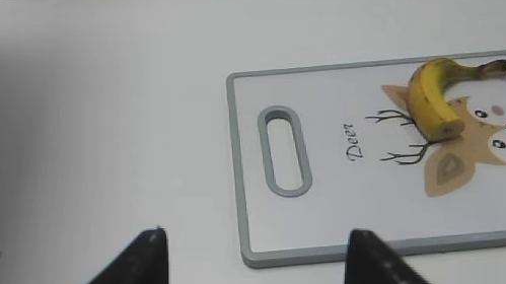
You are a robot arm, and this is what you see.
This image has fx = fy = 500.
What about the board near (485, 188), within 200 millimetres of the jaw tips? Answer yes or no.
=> No
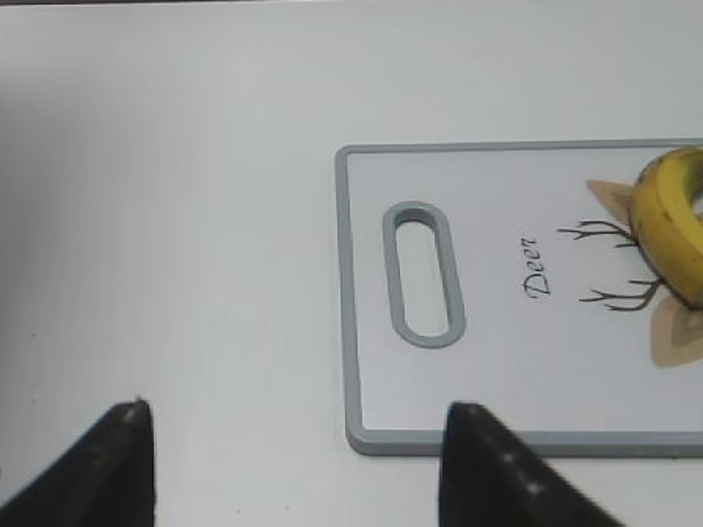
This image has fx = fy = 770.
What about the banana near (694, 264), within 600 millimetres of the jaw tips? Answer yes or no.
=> Yes
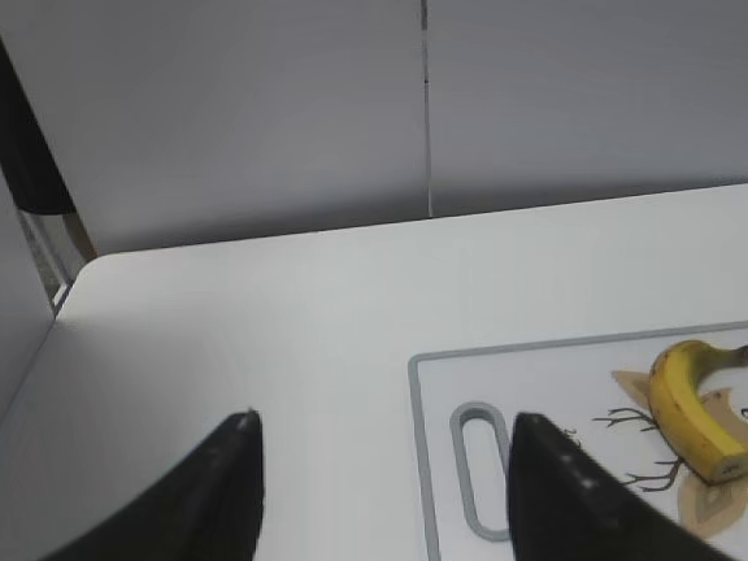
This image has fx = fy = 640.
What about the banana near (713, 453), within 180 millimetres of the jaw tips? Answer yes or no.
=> No
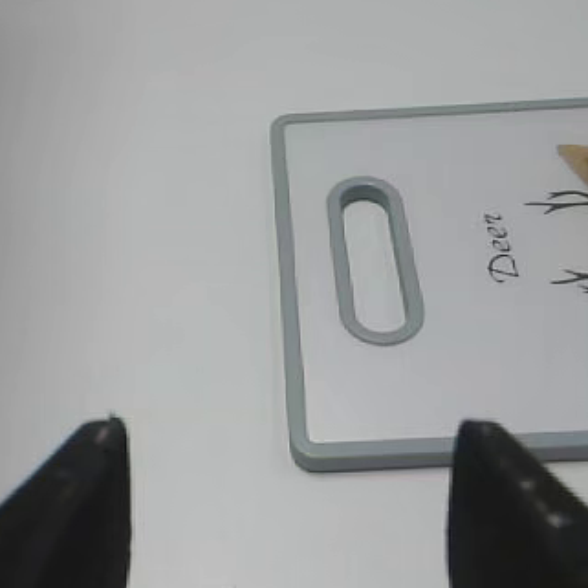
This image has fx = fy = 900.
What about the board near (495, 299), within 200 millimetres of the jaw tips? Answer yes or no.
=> No
